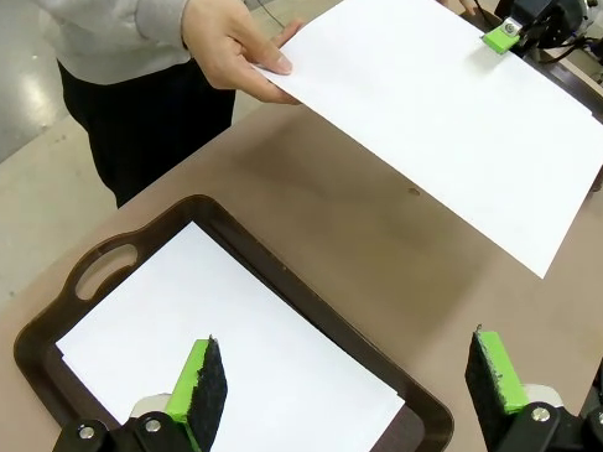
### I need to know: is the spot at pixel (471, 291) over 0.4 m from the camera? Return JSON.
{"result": true}

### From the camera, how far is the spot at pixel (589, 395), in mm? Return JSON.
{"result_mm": 604}

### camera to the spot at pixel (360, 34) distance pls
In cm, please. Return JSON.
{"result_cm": 39.9}

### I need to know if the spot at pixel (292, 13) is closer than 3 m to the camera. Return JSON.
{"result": true}

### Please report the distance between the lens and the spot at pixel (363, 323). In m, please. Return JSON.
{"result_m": 0.484}

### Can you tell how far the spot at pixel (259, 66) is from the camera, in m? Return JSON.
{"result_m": 0.375}

